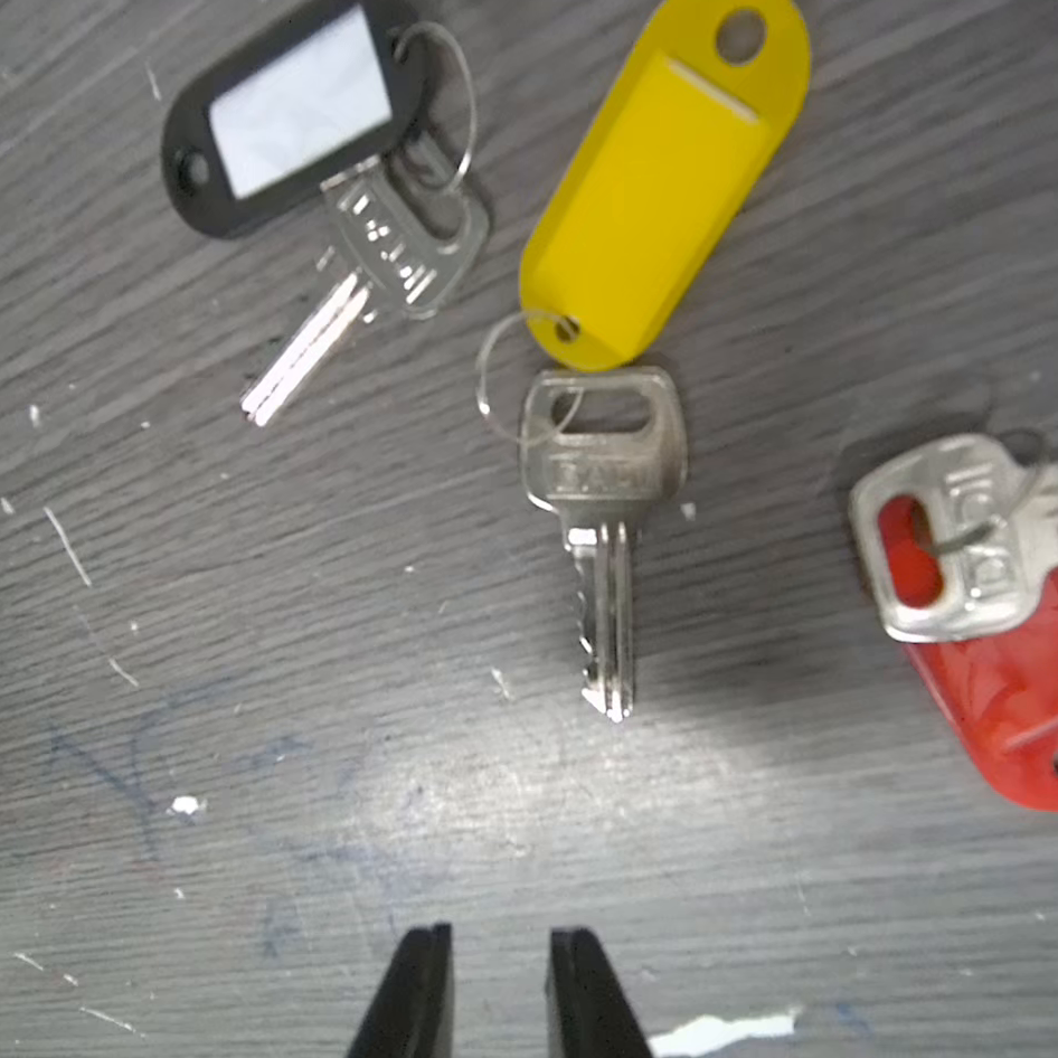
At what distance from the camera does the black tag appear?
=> 11.1 cm.
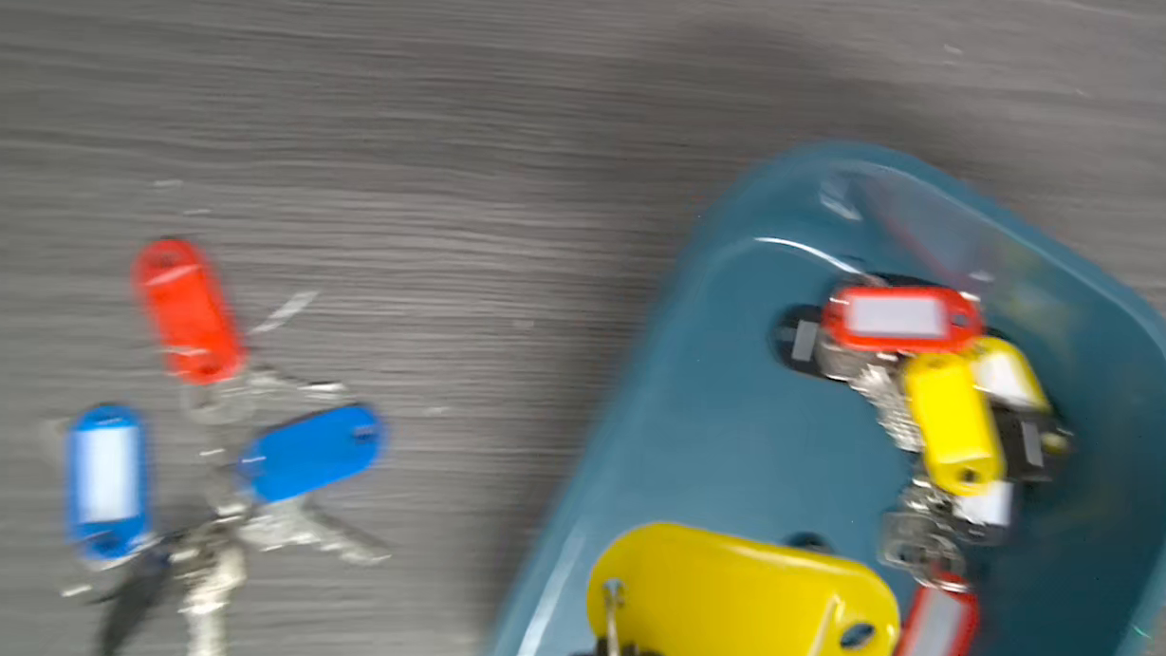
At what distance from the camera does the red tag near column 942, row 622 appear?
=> 22.6 cm.
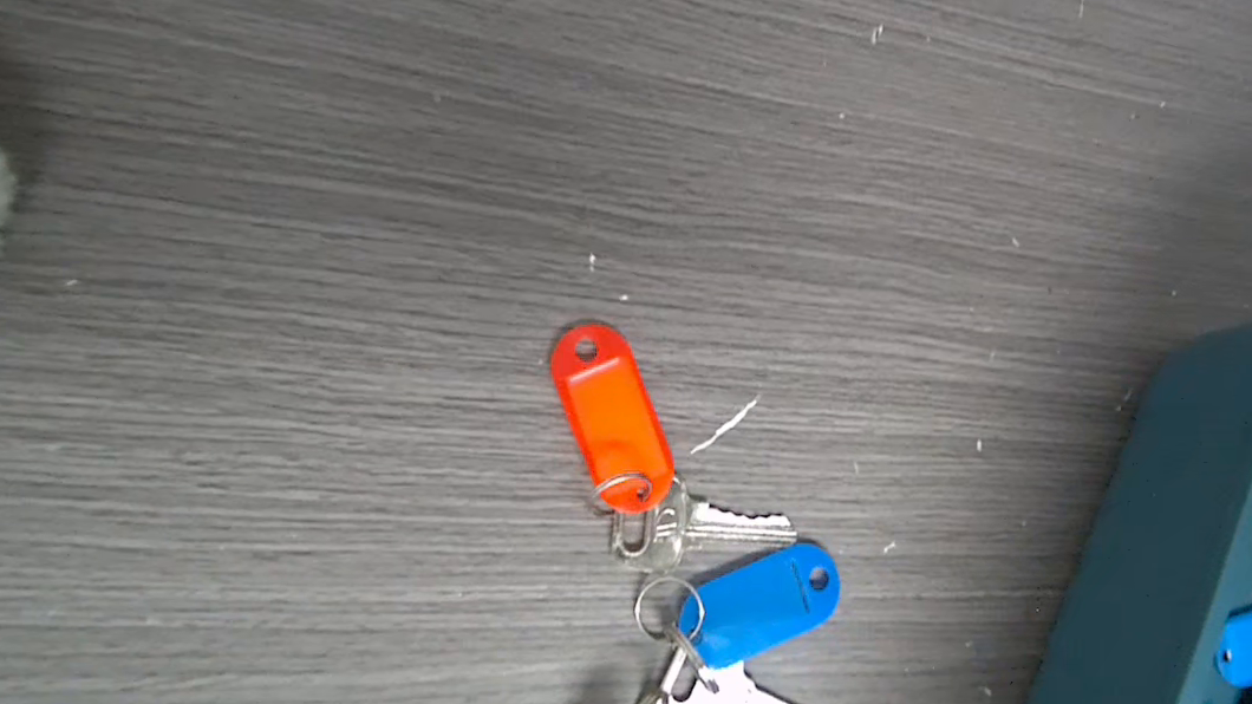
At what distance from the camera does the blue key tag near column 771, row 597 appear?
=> 22.1 cm.
